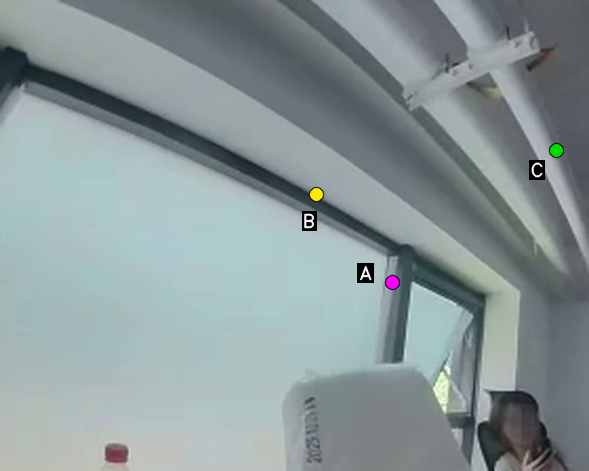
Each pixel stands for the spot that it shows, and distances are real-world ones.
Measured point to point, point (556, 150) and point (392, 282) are 0.91 m apart.
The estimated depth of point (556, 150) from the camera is 0.92 m.
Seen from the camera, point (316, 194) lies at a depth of 1.28 m.
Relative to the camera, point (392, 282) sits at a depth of 1.47 m.
